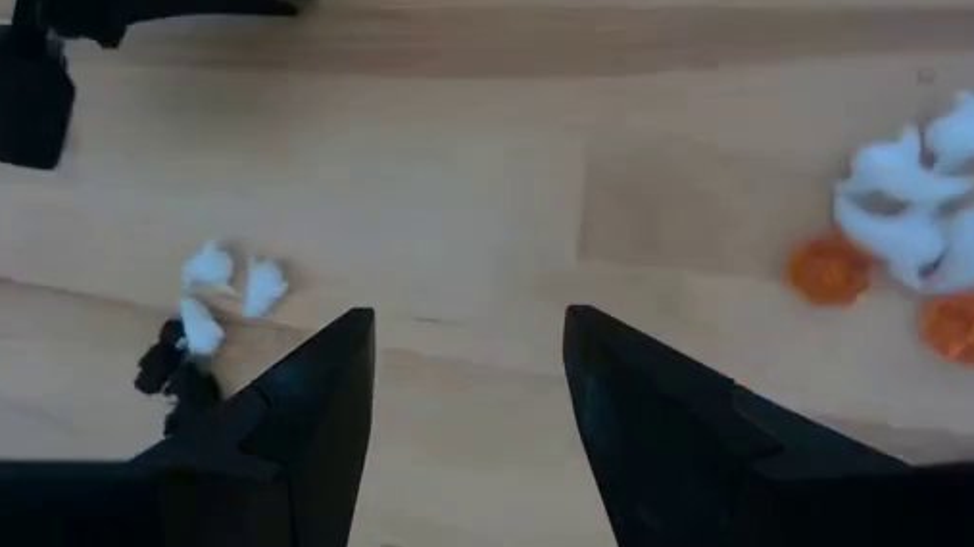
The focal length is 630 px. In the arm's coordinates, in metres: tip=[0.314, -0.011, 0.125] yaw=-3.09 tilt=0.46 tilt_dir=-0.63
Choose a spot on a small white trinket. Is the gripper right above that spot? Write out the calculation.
Small white trinket: pixel (267, 285)
Going straight down, the gripper lands at: (574, 247)
Error right in the picture: about -0.124 m
Error up in the picture: about -0.021 m
Picture right, in the arm's axes = (cos(yaw), sin(yaw)) = (cos(-3.09), sin(-3.09)) = (-0.999, -0.052)
Picture up, in the arm's axes = (-sin(yaw), cos(yaw)) = (0.052, -0.999)
Move = error right * picture right + error up * picture up = -0.124 * (-0.999, -0.052) + (-0.021) * (0.052, -0.999) = (0.123, 0.027) m
Target = tip + move = (0.314, -0.011) + (0.123, 0.027) = (0.437, 0.016) m
Distance to move = sqrt(0.123^2 + 0.027^2) = 0.126 m
Lined up (within 0.02 m)? 0.126 >= 0.02, so no
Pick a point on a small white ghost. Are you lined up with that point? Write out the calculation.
Small white ghost: pixel (886, 169)
Going straight down, the gripper lands at: (574, 247)
Error right in the picture: about 0.098 m
Error up in the picture: about 0.029 m
Picture right, in the arm's axes = (cos(yaw), sin(yaw)) = (cos(-3.09), sin(-3.09)) = (-0.999, -0.052)
Picture up, in the arm's axes = (-sin(yaw), cos(yaw)) = (0.052, -0.999)
Move = error right * picture right + error up * picture up = 0.098 * (-0.999, -0.052) + 0.029 * (0.052, -0.999) = (-0.096, -0.034) m
Target = tip + move = (0.314, -0.011) + (-0.096, -0.034) = (0.218, -0.045) m
Distance to move = sqrt((-0.096)^2 + (-0.034)^2) = 0.102 m
Lined up (within 0.02 m)? 0.102 >= 0.02, so no
